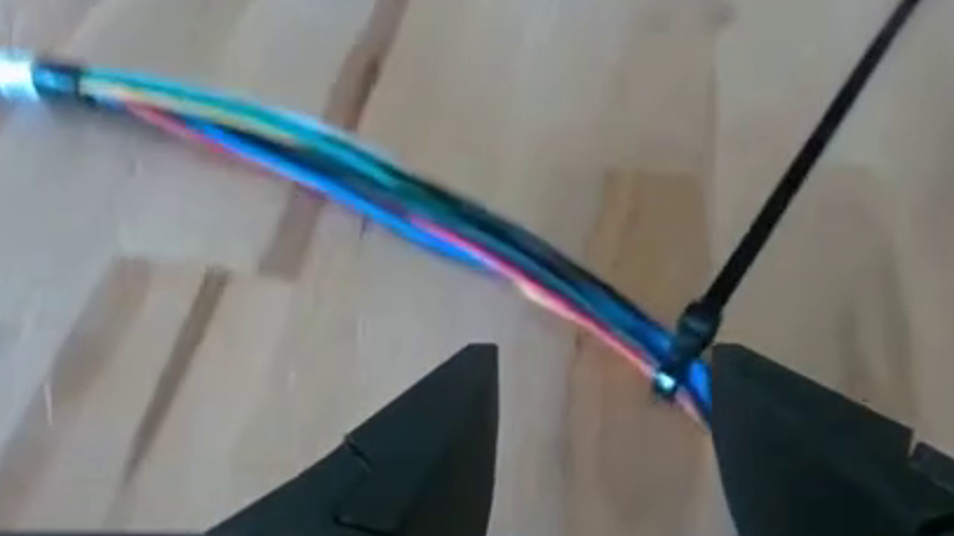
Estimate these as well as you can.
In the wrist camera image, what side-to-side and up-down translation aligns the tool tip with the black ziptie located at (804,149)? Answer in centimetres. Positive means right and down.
(6.1, -1.3)
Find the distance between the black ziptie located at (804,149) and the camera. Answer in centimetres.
19.6
